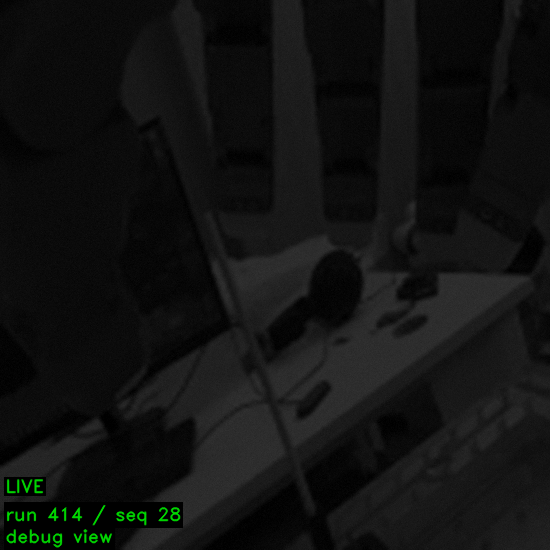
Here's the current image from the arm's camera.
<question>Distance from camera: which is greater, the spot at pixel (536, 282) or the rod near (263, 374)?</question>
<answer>the spot at pixel (536, 282)</answer>
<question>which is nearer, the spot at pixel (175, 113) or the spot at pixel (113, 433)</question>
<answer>the spot at pixel (113, 433)</answer>
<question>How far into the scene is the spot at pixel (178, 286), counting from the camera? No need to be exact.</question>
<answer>about 0.98 m</answer>
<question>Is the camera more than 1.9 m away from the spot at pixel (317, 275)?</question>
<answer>no</answer>
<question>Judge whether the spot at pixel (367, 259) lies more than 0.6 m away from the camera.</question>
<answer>yes</answer>
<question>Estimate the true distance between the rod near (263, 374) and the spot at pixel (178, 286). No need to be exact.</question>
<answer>about 0.72 m</answer>
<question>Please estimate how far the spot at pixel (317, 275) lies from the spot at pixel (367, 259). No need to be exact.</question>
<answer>about 0.22 m</answer>
